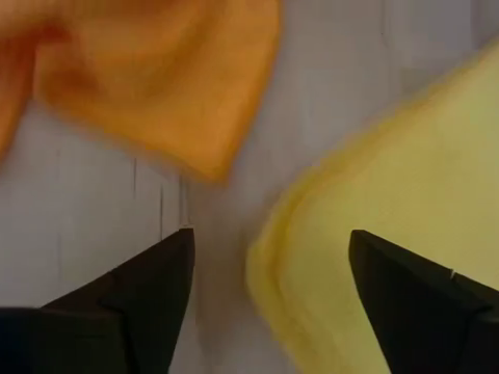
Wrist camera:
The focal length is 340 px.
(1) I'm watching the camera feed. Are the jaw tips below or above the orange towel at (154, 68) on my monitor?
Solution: Below
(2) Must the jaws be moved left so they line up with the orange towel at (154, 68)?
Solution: Yes
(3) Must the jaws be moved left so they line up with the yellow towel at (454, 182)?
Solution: No
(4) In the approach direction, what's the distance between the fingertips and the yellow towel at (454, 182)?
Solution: About 29 millimeters
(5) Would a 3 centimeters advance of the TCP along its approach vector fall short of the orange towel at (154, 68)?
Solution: No
